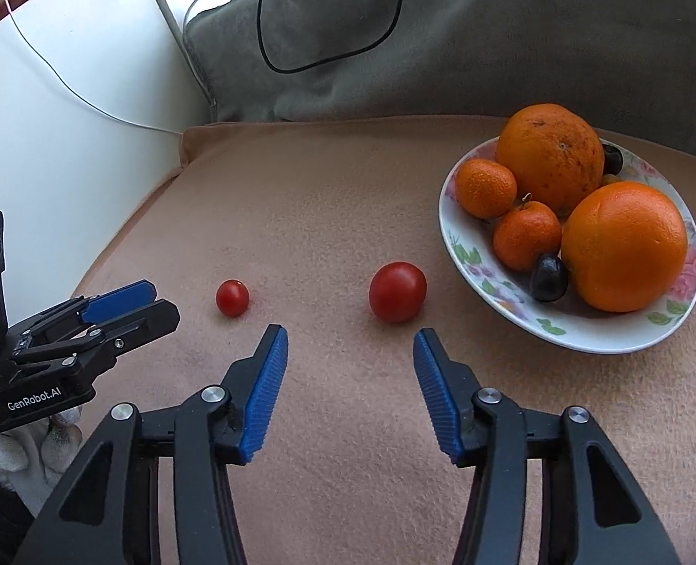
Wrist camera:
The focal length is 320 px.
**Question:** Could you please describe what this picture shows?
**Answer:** Black grippers with blue pads are positioned over a brownish surface holding two red tomatoes, beside a floral-rimmed dish of orange citrus fruits and small dark fruits.

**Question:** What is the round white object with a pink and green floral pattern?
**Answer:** It is a dish that holds fruit.

**Question:** The bigger tomato at (x=398, y=292) — depth, in cm? A rough figure will do.
**Answer:** approx. 16 centimetres

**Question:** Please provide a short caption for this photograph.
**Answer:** Robotic grippers near tomatoes and fruit

